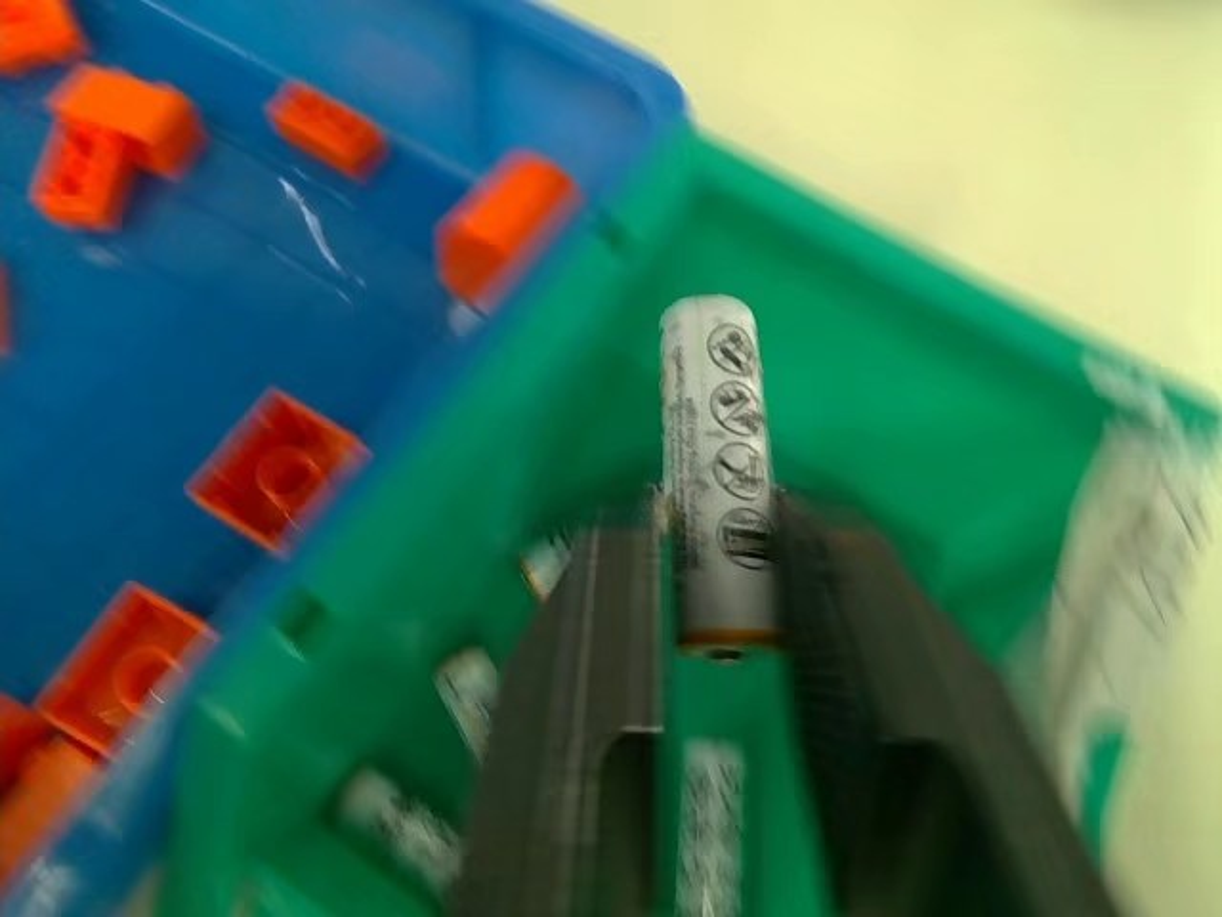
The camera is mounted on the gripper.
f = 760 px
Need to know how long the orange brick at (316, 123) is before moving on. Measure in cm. That's around 3.6 cm.
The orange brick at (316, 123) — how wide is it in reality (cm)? About 1.8 cm.
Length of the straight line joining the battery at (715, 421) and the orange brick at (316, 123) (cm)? Approximately 18.1 cm.
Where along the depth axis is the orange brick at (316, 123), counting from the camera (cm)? Somewhere near 22.1 cm.
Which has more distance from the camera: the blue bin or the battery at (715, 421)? The blue bin is the farther one.
